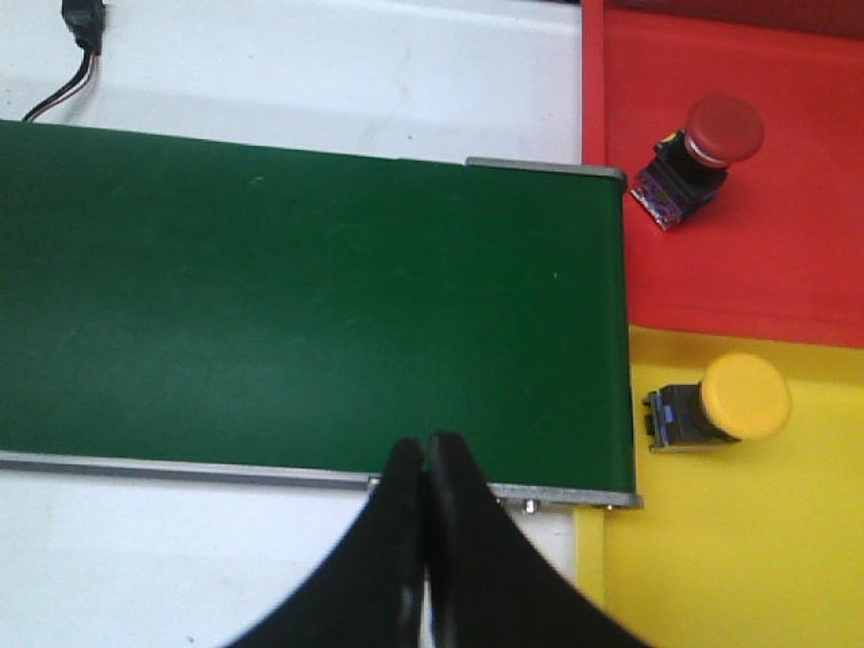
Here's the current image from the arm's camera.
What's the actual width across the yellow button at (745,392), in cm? 3.6 centimetres
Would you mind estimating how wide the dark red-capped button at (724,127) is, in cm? 3.7 centimetres
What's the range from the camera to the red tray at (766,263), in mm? 388 millimetres
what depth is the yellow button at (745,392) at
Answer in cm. 28.0 centimetres
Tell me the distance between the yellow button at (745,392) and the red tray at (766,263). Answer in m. 0.140 metres
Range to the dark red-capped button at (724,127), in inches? 12.8 inches
